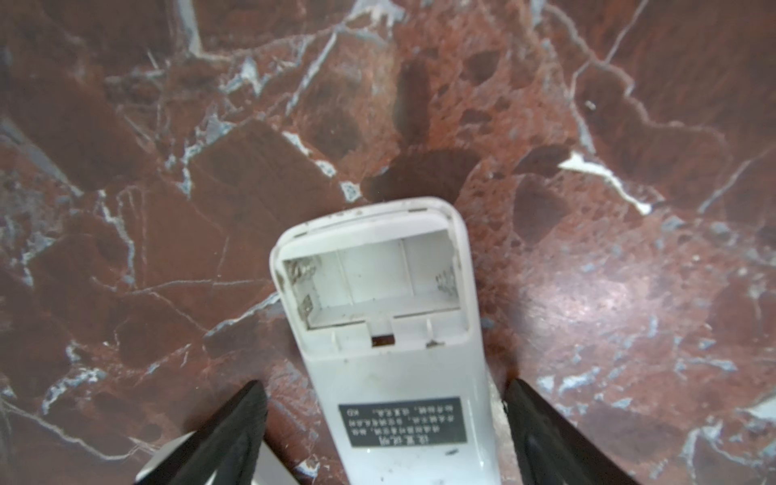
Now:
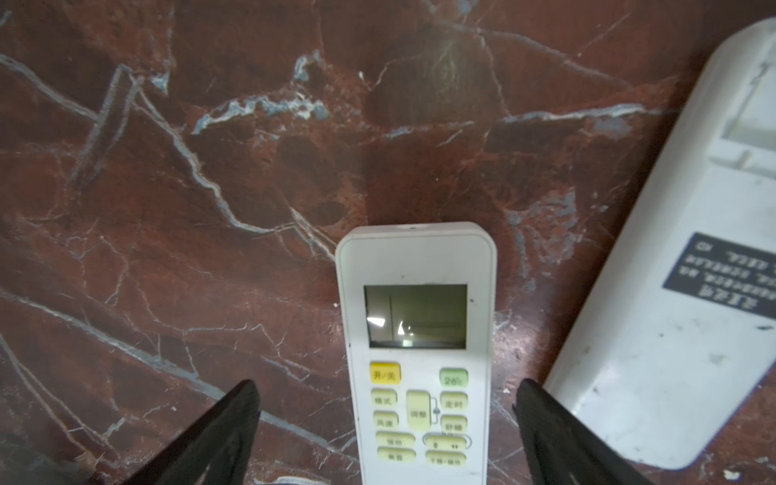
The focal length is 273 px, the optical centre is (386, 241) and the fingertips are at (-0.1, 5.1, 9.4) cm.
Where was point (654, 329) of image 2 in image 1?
[374, 476]
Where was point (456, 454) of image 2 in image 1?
out of view
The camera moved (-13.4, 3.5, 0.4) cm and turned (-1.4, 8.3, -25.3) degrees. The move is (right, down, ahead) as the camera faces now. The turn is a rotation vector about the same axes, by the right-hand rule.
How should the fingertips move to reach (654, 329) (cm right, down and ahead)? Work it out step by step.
Match in image 1: (374, 476)
Lens distortion: small
Corrected for the turn = (374, 476) rotated by (1.4, -8.3, 25.3) degrees = (235, 438)
Parallax in x = 235 − 654 = -419 px
Pixels from centre = 235 − 386 = -151 px
Depth = (focal length × move right − pixels from centre × move ahead) / parallax = (273 × (-13.4) − (-151) × 0.4) / (-419) = (-3658.2 − (-60.4)) / (-419) = -3597.8 / (-419) = 8.6 cm
Right of the camera ≈ 8.5 cm
Down from the camera ≈ 2.6 cm
Offset = (right, down, depth) − fingertips = (8.5, 2.6, 8.6) − (-0.1, 5.1, 9.4) = (8.6, -2.5, -0.8) cm
If I closed now, would that point be between the fingertips? no
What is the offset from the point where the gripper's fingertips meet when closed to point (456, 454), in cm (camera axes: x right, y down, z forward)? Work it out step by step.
Match in image 1: out of view, so can't triangulate
Depth ≈ 11.3 cm
Right of the camera ≈ 2.9 cm
Down from the camera ≈ 8.3 cm
Offset = (right, down, depth) − fingertips = (2.9, 8.3, 11.3) − (-0.1, 5.1, 9.4) = (3.0, 3.2, 1.9) cm
If I closed now, would that point be between the fingertips? no
